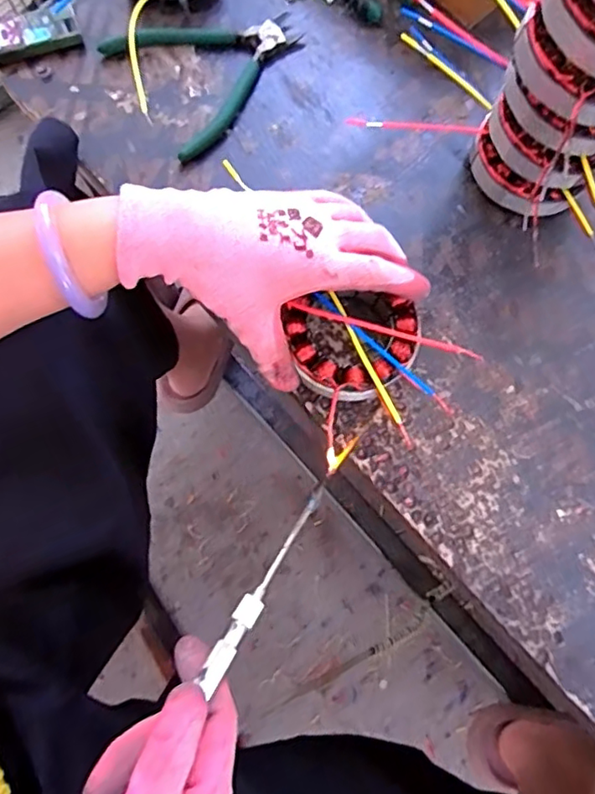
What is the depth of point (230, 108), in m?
0.437
